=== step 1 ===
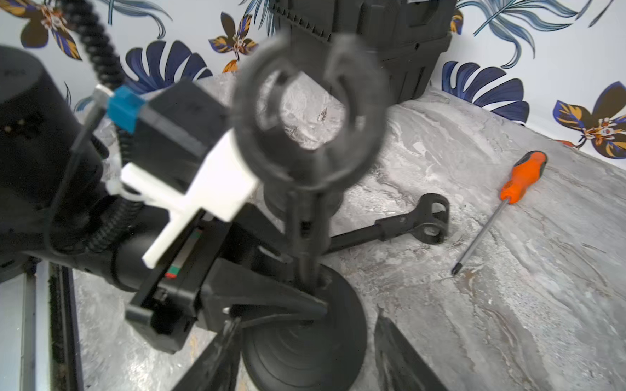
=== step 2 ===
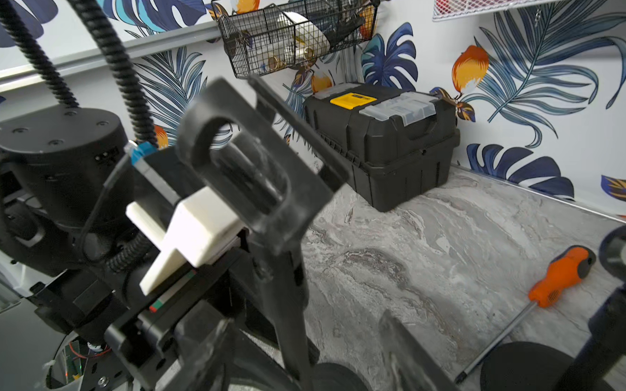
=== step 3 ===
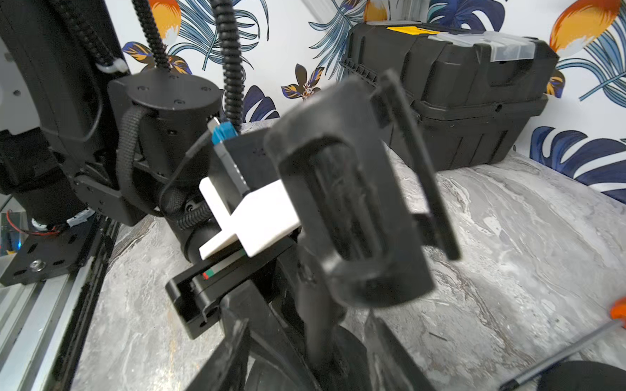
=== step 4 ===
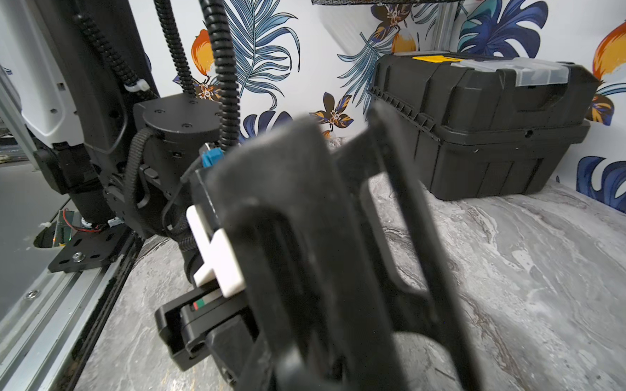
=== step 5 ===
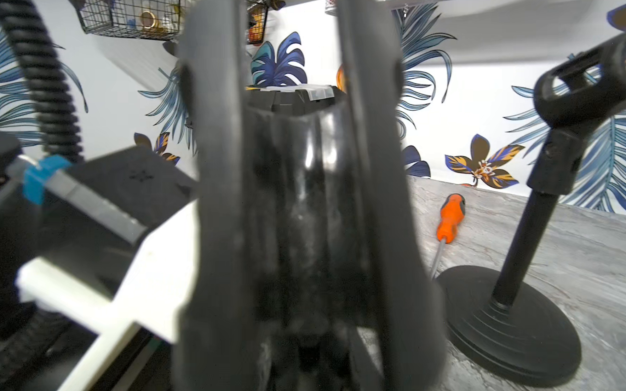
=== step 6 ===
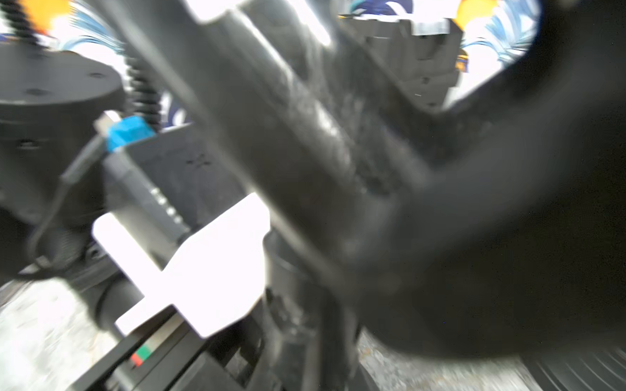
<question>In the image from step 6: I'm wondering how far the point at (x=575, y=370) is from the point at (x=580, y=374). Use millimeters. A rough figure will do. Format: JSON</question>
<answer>{"result_mm": 3}</answer>
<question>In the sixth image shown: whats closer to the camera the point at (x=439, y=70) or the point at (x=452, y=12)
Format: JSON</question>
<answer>{"result": "point at (x=439, y=70)"}</answer>
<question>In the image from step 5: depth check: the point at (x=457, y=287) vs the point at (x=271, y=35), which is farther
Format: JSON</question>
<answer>{"result": "point at (x=271, y=35)"}</answer>
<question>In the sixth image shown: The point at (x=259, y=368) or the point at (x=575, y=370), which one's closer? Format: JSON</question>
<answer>{"result": "point at (x=259, y=368)"}</answer>
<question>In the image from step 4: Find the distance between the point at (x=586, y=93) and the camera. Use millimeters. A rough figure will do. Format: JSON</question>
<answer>{"result_mm": 325}</answer>
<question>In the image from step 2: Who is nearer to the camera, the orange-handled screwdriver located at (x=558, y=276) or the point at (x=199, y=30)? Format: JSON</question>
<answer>{"result": "orange-handled screwdriver located at (x=558, y=276)"}</answer>
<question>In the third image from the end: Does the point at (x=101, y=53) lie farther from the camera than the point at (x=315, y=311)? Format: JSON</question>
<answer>{"result": true}</answer>
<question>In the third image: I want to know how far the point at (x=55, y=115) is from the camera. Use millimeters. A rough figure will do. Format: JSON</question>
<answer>{"result_mm": 172}</answer>
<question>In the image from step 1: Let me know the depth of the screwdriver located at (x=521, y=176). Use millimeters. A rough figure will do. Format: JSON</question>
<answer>{"result_mm": 337}</answer>
